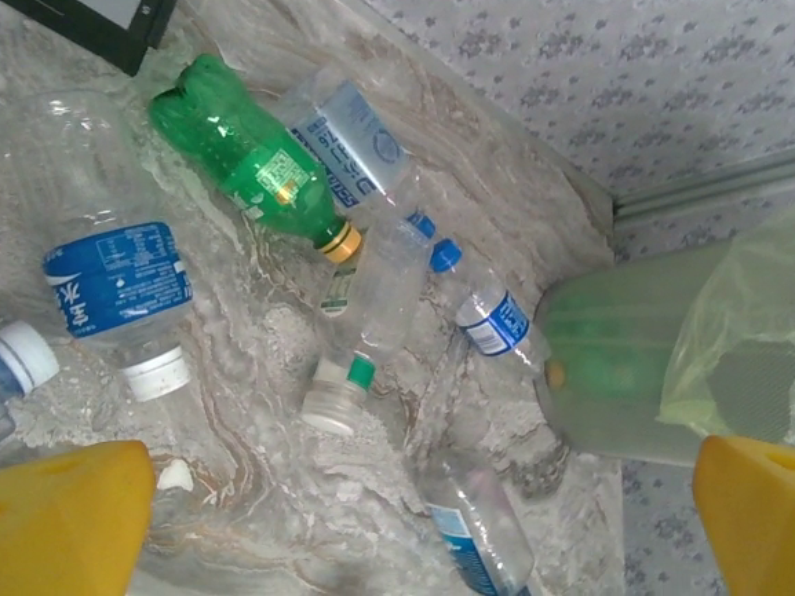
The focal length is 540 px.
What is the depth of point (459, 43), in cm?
58.7
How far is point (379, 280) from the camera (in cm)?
39.7
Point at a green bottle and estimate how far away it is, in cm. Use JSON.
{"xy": [248, 163], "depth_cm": 33.7}
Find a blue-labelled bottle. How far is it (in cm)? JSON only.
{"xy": [117, 286], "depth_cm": 26.2}
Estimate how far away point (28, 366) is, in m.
0.25
